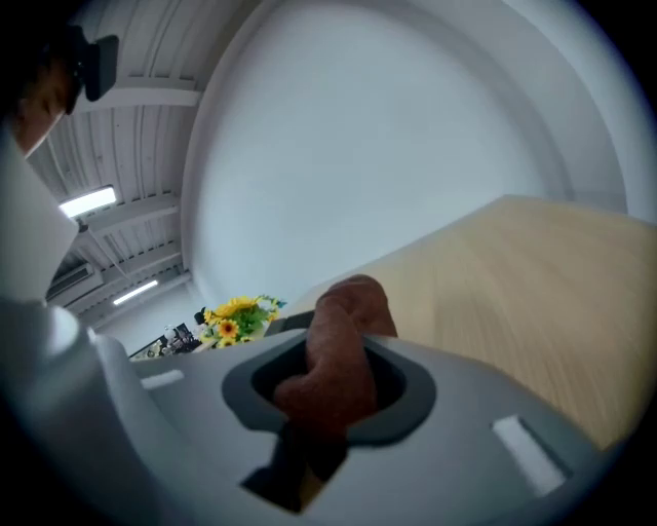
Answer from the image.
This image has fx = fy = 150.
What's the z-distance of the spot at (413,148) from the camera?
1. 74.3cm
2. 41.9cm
2. 41.9cm
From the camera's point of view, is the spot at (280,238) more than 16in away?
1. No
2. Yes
2. Yes
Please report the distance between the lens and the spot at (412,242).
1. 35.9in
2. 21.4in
2. 21.4in
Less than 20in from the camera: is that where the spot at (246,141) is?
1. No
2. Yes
1. No
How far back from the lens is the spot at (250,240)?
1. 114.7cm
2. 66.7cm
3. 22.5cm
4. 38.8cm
1. 114.7cm
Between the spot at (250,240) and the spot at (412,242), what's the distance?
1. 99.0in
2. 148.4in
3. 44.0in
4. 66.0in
3. 44.0in
